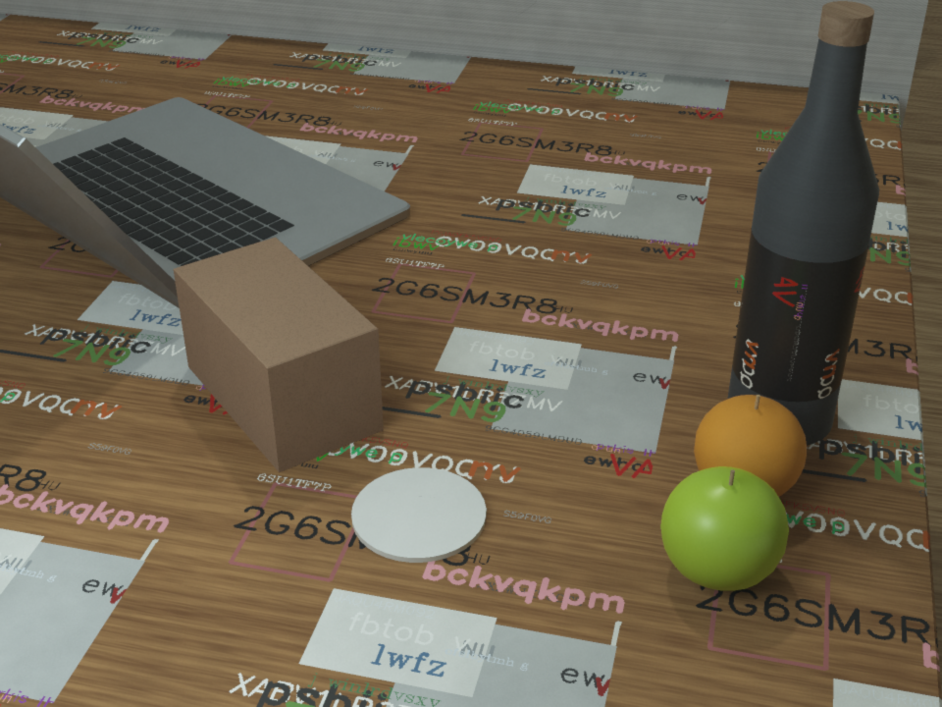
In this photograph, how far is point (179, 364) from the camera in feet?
3.219

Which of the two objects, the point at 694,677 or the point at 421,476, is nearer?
the point at 694,677

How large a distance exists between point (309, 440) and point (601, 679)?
0.881 ft

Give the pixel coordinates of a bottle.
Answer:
[811,238]

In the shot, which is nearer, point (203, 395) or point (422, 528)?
point (422, 528)

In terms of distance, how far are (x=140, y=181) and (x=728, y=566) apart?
28.04 inches

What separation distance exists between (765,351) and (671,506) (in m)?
0.153

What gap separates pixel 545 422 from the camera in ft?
3.021

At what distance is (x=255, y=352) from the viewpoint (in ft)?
2.754

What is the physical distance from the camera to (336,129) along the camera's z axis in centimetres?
133.0

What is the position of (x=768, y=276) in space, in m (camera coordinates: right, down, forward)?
(0.194, -0.050, 0.834)

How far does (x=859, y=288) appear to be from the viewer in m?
0.844

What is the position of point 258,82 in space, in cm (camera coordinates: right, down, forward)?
(-23.7, -30.2, 143.0)

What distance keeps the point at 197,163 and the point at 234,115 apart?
0.140m

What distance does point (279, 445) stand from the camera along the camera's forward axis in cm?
86.2

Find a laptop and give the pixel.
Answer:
[186,192]

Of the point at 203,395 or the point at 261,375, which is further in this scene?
the point at 203,395

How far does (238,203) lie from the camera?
1168 mm

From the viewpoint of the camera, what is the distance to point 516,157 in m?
1.275
